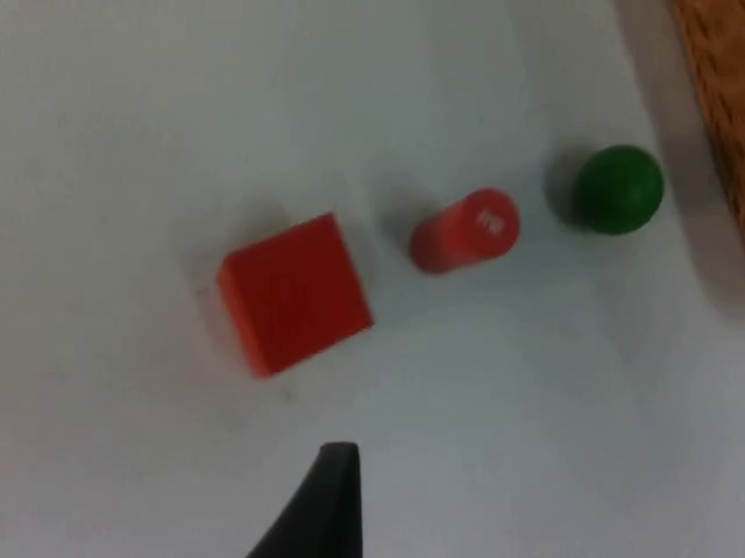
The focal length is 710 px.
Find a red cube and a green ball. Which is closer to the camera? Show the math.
Red cube: pixel (295, 294), depth ≈ 27.8 cm
Green ball: pixel (619, 190), depth ≈ 35.0 cm
Compare the depths: 27.8 < 35.0
Closer to the camera: red cube
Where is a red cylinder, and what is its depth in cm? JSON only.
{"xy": [467, 229], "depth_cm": 28.5}
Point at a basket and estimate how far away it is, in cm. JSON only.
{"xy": [712, 81], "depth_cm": 39.6}
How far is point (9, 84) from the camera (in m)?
0.315
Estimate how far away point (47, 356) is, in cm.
30.3
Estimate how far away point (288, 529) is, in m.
0.115
